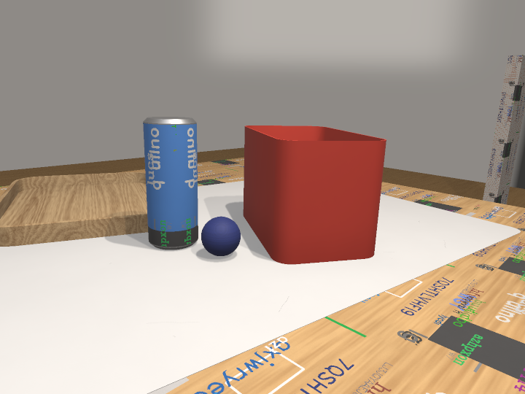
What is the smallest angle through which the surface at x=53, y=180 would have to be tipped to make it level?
89 degrees
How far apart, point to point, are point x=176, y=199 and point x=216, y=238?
6 cm
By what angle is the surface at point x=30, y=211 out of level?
0 degrees
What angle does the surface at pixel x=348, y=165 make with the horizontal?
90 degrees
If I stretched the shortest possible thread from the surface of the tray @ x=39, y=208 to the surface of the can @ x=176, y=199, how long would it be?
2 cm
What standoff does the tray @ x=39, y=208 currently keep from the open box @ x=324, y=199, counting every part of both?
9 cm
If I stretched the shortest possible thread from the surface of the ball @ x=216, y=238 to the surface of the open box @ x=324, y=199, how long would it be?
3 cm
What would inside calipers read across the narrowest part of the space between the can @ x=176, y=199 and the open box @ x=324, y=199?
7 cm
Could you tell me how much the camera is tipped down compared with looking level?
14 degrees
